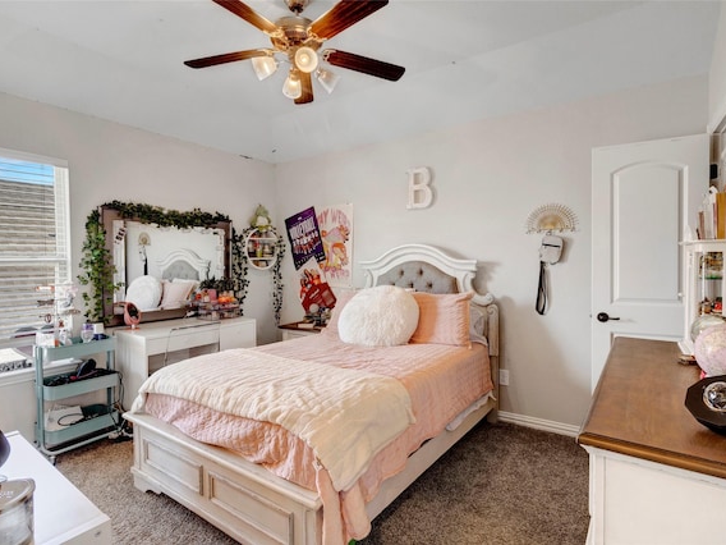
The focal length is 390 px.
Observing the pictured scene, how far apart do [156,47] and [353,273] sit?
2.41 meters

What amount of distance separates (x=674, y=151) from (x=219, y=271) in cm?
381

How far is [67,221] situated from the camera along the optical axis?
2.93m

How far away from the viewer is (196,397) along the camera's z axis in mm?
1881

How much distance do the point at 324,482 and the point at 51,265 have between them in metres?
2.71

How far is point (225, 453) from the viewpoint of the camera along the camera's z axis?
5.80 ft

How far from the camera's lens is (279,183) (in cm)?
460

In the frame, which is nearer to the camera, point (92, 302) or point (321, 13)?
point (321, 13)

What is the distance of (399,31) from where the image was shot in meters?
2.42

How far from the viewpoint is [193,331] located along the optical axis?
3.32 m

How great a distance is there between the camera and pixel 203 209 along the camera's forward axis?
3.88 m

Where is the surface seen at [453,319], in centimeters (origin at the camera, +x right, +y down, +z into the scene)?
(65, 34, 283)

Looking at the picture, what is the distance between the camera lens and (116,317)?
3223mm

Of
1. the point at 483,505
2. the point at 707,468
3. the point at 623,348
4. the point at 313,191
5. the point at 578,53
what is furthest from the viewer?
the point at 313,191

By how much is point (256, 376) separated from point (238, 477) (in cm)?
46

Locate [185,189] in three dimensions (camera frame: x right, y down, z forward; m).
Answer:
(-1.68, -0.78, 3.72)

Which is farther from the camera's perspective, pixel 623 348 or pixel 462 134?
pixel 462 134

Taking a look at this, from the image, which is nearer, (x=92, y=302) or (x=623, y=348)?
(x=623, y=348)

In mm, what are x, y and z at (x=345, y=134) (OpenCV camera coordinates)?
(-170, -1349, 3836)

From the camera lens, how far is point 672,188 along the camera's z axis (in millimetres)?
2377

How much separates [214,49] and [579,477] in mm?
3538

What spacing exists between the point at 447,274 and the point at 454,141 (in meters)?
1.14

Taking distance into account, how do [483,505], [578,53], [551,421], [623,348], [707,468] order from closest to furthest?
[707,468] → [623,348] → [483,505] → [578,53] → [551,421]
